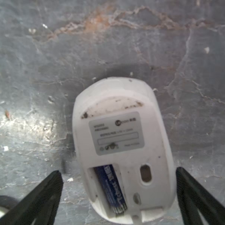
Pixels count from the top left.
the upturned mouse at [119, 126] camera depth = 7 centimeters
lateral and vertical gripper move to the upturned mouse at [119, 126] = Right by 0 centimeters / up by 5 centimeters
